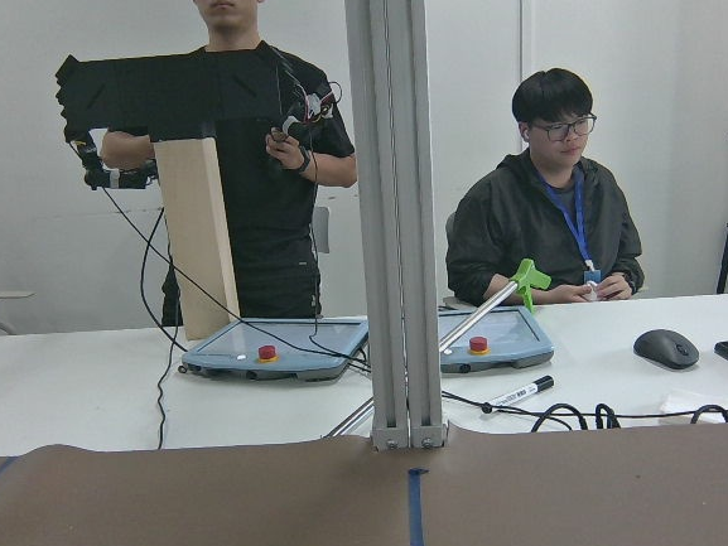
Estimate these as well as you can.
Query: What's the depth to pixel (558,333)?
Result: Estimated at 1.084 metres.
Query: Between pixel (642,85) and pixel (623,281), which is at greater depth?
Result: Looks like pixel (642,85).
Query: Verify: pixel (194,85) has smaller depth from the camera than pixel (486,505). Yes or no?
Result: no
Query: distance from camera to pixel (723,536)?
Result: That's 0.404 metres.
Query: depth from camera for pixel (524,518)
Result: I'd estimate 0.439 metres.
Query: Compute the norm of the vector from pixel (194,85) to pixel (486,505).
Result: About 0.910 metres.
